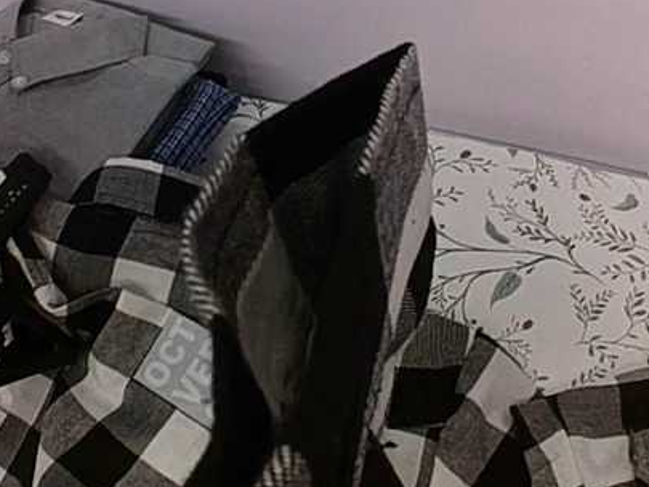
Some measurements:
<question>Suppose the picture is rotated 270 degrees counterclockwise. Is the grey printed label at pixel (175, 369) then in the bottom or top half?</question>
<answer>Top.</answer>
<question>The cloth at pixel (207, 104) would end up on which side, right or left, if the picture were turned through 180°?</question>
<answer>Right.</answer>
